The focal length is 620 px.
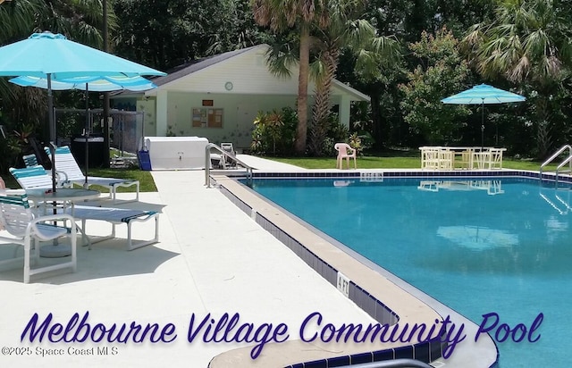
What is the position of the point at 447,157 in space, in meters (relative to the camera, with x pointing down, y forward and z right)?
(-0.80, 18.78, 4.90)

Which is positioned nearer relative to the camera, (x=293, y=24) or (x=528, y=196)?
(x=528, y=196)

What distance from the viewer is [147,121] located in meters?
26.1

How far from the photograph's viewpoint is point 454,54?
26203 mm

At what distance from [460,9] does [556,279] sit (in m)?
26.8

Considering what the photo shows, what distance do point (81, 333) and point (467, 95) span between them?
17.5 metres

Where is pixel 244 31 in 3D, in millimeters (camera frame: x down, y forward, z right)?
(-8141, 33062, -2220)

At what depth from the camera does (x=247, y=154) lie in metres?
24.1

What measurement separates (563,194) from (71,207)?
40.5ft

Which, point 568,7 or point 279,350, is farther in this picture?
point 568,7

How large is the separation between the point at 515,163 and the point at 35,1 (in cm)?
1676

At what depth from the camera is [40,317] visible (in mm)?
4789

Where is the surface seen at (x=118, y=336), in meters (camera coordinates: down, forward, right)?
(1.10, 4.47, -1.21)

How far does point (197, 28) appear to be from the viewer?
108 feet

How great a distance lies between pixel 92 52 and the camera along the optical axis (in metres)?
6.72

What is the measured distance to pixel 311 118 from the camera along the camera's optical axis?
26.4 meters

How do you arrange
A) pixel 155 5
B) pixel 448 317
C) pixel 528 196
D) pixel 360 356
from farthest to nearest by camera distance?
pixel 155 5 > pixel 528 196 > pixel 448 317 > pixel 360 356

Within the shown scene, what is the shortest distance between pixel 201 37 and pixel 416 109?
13488mm

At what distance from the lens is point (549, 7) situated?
21250 millimetres

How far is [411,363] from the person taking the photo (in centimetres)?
242

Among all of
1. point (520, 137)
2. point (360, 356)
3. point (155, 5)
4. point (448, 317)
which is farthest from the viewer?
point (155, 5)

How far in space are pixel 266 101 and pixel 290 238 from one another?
68.4 ft
